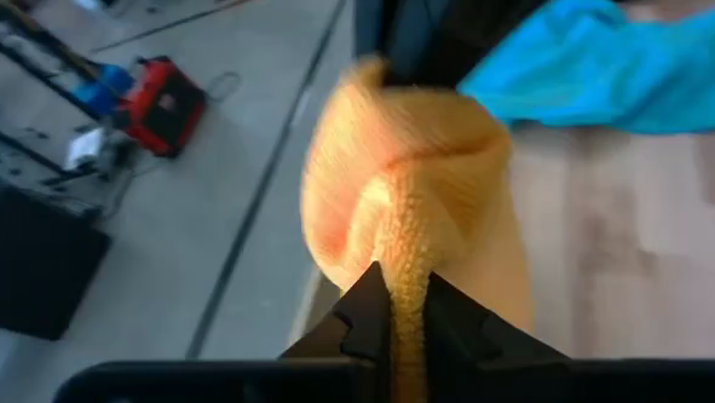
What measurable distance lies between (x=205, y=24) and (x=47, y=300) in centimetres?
242.9

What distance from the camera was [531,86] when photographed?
0.45 m

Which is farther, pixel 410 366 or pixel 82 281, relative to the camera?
pixel 82 281

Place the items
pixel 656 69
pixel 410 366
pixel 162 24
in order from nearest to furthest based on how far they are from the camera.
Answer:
1. pixel 410 366
2. pixel 656 69
3. pixel 162 24

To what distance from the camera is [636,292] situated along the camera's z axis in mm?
302

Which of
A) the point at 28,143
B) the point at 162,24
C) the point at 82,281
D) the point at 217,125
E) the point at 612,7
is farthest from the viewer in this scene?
the point at 162,24

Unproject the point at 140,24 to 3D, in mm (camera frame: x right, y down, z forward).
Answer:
(-1995, -1626, 3637)

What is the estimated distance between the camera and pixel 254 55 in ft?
8.83

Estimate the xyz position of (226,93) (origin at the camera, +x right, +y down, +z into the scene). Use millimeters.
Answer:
(-852, -702, 2577)

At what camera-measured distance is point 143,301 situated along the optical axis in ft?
6.14

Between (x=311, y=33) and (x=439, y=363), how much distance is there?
2.69m

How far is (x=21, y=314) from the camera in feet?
5.96

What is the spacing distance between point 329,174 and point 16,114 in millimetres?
3963

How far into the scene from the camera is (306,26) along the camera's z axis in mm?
2578

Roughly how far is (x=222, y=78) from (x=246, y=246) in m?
1.49

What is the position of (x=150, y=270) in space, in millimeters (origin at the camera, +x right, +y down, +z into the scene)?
(-1045, 349, 1973)

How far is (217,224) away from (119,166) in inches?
49.48

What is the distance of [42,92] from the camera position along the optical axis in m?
3.20

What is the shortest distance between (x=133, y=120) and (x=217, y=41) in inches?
46.37

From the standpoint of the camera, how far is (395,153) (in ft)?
0.32

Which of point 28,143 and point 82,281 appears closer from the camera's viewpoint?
point 82,281

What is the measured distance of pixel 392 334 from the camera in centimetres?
8.3

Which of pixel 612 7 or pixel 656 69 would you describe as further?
pixel 612 7
